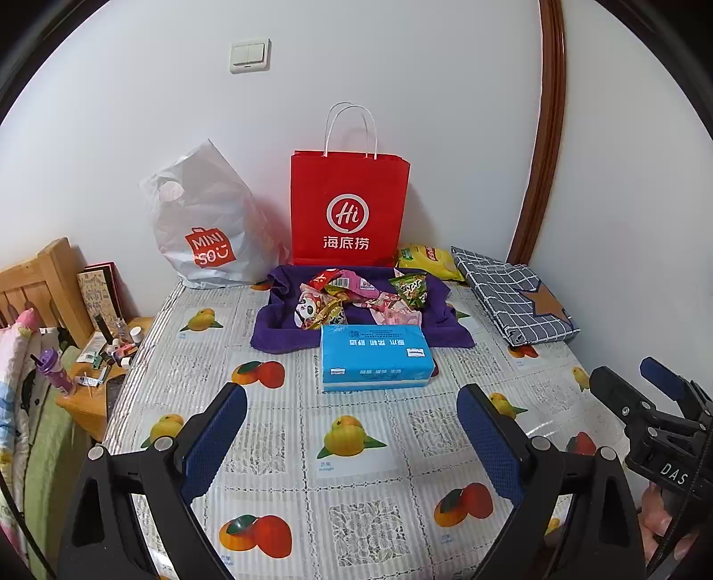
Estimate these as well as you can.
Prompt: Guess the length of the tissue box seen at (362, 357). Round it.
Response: 15 centimeters

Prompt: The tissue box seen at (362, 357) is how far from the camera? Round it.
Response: 36 centimeters

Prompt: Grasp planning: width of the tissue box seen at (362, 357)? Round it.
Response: 9 centimeters

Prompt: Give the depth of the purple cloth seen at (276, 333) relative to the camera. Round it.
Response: 42 centimeters

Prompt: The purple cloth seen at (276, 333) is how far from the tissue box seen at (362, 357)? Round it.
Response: 15 centimeters

